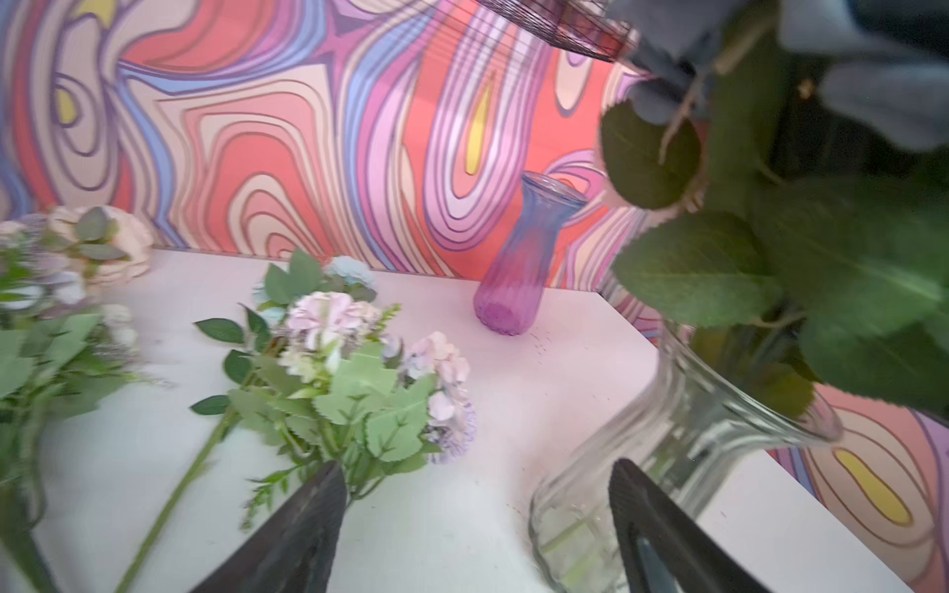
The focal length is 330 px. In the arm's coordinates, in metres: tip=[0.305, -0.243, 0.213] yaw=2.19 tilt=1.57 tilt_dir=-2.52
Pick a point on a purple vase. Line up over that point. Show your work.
Purple vase: pixel (509, 293)
Where the gripper would land: below the picture
Offset right in the picture ≈ 0.102 m
Offset up in the picture ≈ 0.391 m
Picture right, in the arm's axes = (cos(yaw), sin(yaw)) = (cos(2.19), sin(2.19)) = (-0.580, 0.814)
Picture up, in the arm's axes = (-sin(yaw), cos(yaw)) = (-0.814, -0.580)
Move = offset right × picture right + offset up × picture up = 0.102 × (-0.580, 0.814) + 0.391 × (-0.814, -0.580) = (-0.377, -0.144) m
New position = tip + move = (0.305, -0.243) + (-0.377, -0.144) = (-0.072, -0.387) m
Distance to move = √((-0.377)² + (-0.144)²) = 0.404 m
Lined up before moving (within 0.02 m)? 0.404 ≥ 0.02, so no
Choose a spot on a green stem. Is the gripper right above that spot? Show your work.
Green stem: pixel (193, 472)
Where the gripper would land: below the picture
Offset right in the picture ≈ -0.146 m
Offset up in the picture ≈ 0.102 m
Picture right, in the arm's axes = (cos(yaw), sin(yaw)) = (cos(2.19), sin(2.19)) = (-0.580, 0.814)
Picture up, in the arm's axes = (-sin(yaw), cos(yaw)) = (-0.814, -0.580)
Move = offset right × picture right + offset up × picture up = -0.146 × (-0.580, 0.814) + 0.102 × (-0.814, -0.580) = (0.002, -0.178) m
New position = tip + move = (0.305, -0.243) + (0.002, -0.178) = (0.307, -0.421) m
Distance to move = √(0.002² + (-0.178)²) = 0.178 m
Lined up (within 0.02 m)? 0.178 ≥ 0.02, so no
